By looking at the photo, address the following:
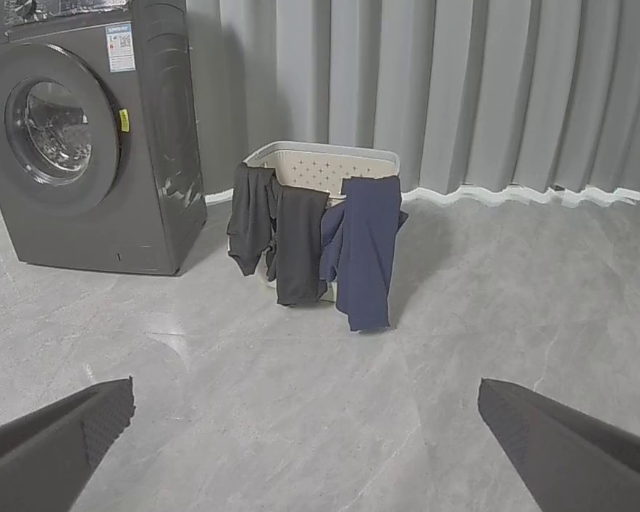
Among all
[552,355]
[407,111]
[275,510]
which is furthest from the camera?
[407,111]

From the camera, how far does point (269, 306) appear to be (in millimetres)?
1007

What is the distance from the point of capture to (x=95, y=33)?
69.1 centimetres

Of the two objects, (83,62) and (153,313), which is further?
(153,313)

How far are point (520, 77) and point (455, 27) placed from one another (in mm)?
332

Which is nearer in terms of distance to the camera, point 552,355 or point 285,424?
point 285,424

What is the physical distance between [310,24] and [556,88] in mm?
1034

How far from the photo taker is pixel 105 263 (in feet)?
3.468

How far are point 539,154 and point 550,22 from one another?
558 mm

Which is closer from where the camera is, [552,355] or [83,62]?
[83,62]

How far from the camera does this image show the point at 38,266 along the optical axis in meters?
1.097

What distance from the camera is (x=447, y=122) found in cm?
139.9

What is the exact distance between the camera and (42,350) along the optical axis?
0.814 m

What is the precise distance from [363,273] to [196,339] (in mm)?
430

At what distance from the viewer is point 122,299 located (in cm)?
100.1

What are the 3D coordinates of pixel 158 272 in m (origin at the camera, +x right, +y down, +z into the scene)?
(-0.478, 0.059, 1.072)

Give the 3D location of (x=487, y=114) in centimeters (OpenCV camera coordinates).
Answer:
(70.2, -56.3, 141.7)

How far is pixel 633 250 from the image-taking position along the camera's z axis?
120.7cm

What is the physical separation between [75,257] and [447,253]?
3.926 feet

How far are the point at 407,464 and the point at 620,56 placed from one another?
70.07 inches

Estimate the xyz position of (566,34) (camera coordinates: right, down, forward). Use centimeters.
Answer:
(100.0, -83.5, 117.9)

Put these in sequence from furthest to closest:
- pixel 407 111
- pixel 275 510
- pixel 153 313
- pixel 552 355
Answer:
1. pixel 407 111
2. pixel 153 313
3. pixel 552 355
4. pixel 275 510

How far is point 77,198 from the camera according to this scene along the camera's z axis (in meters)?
0.897
